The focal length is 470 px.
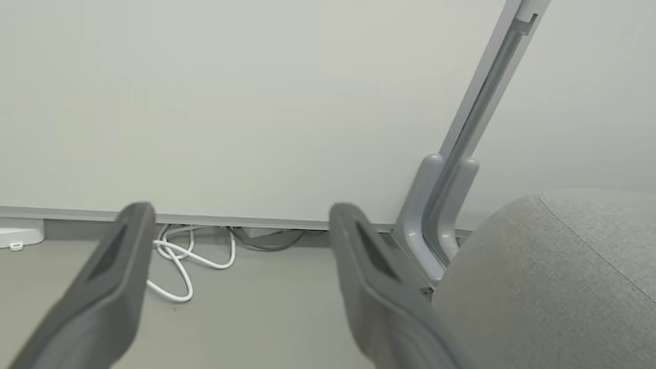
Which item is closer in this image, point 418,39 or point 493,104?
point 418,39

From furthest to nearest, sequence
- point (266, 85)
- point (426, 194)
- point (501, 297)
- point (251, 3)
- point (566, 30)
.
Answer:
point (426, 194) > point (566, 30) > point (266, 85) > point (251, 3) > point (501, 297)

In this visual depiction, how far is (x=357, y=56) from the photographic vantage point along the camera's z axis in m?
0.731

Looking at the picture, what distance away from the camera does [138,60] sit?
62.7 cm

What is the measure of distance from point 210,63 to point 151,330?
40.2 centimetres

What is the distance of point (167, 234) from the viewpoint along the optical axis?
840 millimetres

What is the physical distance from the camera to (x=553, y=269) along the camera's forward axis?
1.736ft

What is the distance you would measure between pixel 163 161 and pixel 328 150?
0.277 metres

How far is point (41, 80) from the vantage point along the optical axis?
23.56 inches

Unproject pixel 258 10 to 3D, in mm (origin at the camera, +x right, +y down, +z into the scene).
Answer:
(-96, -244, 645)

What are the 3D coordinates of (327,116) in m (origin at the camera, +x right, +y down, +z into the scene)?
(-0.002, -0.112, 0.773)

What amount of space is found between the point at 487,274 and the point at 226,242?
475mm

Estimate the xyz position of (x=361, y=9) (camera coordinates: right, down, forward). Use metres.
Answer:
(0.047, -0.255, 0.691)

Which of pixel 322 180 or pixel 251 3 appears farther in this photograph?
pixel 322 180

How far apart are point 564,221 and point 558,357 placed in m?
0.148

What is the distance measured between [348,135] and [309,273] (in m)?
0.268

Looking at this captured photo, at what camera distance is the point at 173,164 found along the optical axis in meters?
0.732

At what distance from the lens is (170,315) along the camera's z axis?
699 millimetres

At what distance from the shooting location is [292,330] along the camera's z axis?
2.467ft

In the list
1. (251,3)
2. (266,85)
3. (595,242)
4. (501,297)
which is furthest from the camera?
(266,85)

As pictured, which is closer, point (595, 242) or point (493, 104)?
point (595, 242)

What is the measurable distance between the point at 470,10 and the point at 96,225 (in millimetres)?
737

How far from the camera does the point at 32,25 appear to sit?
0.559 m
